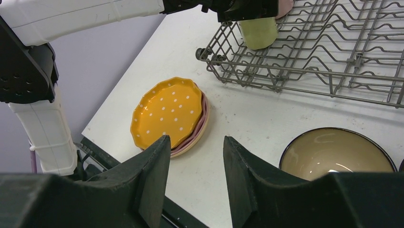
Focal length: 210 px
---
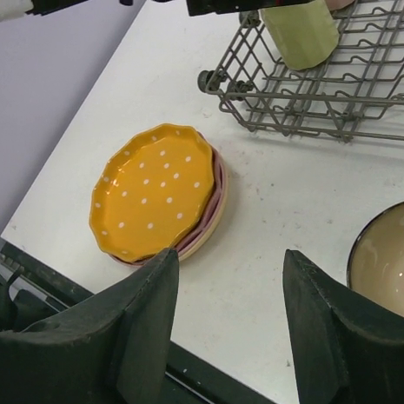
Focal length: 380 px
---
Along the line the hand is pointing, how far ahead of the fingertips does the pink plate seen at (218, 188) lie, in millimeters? 230 mm
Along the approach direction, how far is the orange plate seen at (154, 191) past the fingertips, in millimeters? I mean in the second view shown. 258 mm
